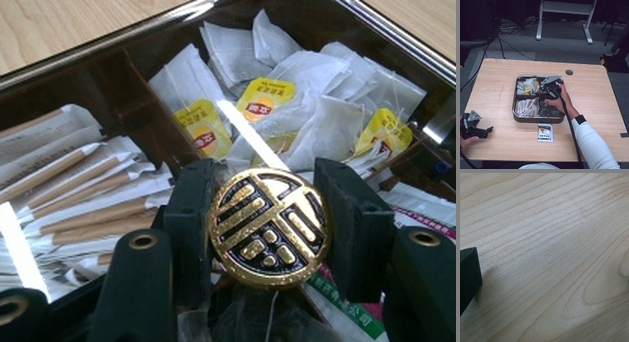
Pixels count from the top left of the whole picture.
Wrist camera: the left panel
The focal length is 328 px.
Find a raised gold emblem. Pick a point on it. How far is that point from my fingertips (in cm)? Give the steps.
Where the fingertips would meet: pixel (262, 180), depth: about 11.2 cm
Raised gold emblem: pixel (268, 226), depth: about 8.2 cm
Forward = object depth - fingertip depth = 8.2 - 11.2 = -3.0 cm
Right of the fingertips: about -0.1 cm
Down from the fingertips: about 1.0 cm
Straight-line distance = sqrt(forward^2 + right^2 + down^2) = sqrt((-3.0)^2 + (-0.1)^2 + 1.0^2) = 3.2 cm
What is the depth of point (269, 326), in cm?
10.6
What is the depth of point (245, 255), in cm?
7.9
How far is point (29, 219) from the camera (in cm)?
14.0
